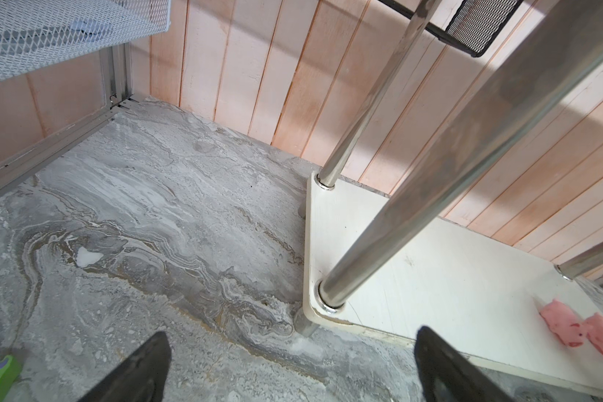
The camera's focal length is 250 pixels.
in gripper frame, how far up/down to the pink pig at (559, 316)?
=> 16.5 cm down
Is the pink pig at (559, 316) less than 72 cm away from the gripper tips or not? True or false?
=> True
